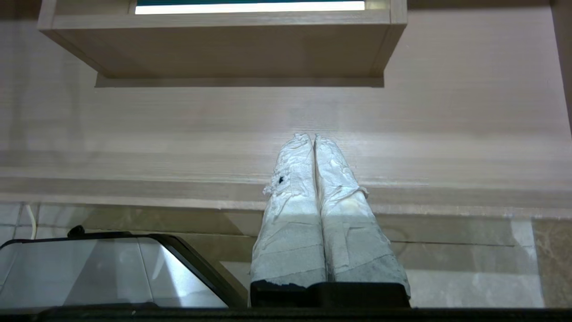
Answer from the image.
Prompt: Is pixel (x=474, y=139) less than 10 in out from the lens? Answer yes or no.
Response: no

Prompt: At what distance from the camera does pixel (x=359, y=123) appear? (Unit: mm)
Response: 405 mm

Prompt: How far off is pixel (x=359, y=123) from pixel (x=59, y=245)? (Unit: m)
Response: 0.454 m

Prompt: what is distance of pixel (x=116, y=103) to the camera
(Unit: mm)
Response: 432 mm

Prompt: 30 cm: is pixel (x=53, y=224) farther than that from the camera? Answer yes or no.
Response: yes

